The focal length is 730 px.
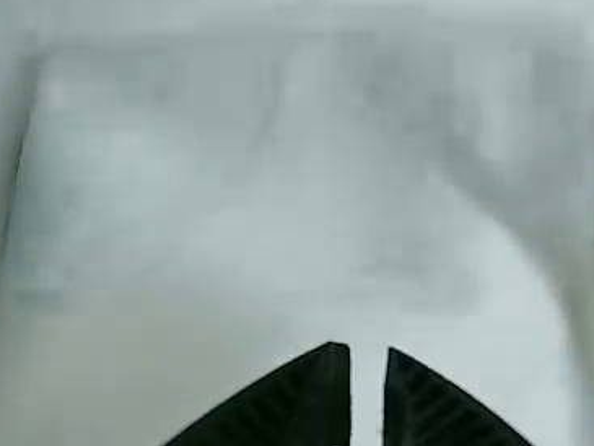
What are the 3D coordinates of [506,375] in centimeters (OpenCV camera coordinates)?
(6.4, 4.7, 21.7)

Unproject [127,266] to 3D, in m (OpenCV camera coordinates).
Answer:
(-0.048, 0.013, 0.220)

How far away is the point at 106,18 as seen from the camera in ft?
0.766

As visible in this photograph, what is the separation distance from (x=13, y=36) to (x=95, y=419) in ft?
0.374

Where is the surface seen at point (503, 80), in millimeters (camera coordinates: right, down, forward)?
(66, -46, 232)

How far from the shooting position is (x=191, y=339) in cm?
21.7

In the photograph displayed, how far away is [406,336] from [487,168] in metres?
0.059

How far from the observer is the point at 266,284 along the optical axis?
0.220 meters

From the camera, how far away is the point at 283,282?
0.220 metres

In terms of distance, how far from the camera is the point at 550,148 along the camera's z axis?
22.8cm

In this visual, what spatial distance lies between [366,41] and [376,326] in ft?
0.294

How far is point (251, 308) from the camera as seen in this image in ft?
0.719

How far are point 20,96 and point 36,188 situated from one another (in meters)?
0.028

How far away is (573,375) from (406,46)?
11.6 cm

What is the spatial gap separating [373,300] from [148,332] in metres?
0.066

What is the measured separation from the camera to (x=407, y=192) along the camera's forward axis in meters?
0.225

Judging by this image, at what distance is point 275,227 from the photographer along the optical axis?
0.732ft

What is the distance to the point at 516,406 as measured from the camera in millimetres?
215
